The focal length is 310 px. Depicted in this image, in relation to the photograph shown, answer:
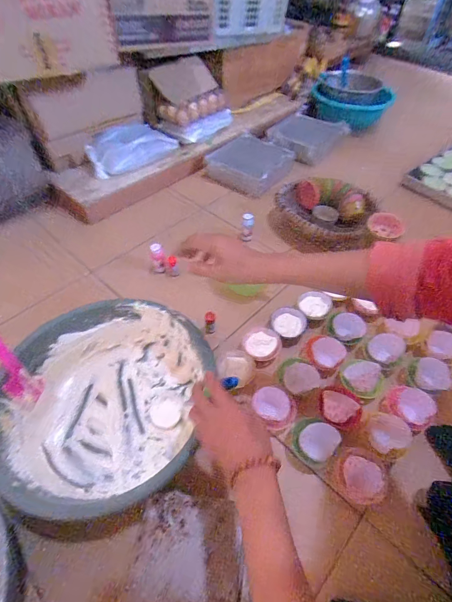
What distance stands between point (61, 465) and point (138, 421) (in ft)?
0.46

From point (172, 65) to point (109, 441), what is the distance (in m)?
1.11

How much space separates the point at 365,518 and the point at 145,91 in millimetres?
1250

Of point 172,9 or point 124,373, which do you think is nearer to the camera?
point 124,373

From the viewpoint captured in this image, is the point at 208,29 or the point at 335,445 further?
the point at 208,29

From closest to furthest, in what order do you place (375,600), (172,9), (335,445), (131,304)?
(375,600), (335,445), (131,304), (172,9)

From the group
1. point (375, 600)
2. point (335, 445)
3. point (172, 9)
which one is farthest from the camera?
point (172, 9)

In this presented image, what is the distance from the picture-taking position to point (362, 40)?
1751 mm

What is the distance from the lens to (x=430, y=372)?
1.955ft

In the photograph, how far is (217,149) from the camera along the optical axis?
43.85 inches

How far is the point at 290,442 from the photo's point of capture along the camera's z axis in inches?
20.77

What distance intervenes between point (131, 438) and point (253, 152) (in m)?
1.00

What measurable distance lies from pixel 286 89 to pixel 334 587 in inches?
68.50

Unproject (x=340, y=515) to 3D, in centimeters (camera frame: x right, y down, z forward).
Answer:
(19.2, 36.1, 47.9)

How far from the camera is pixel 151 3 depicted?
938 mm

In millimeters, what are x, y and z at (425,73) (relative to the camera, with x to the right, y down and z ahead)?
(1065, -1203, 1679)

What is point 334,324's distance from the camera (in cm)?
67.7

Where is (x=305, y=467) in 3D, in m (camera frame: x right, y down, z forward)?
(0.141, 0.295, 0.512)

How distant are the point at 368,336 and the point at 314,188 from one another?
18.49 inches

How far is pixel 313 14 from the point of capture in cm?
148.2

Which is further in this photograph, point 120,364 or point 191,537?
point 120,364

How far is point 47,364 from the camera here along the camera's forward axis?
1.875ft

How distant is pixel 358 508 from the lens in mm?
481
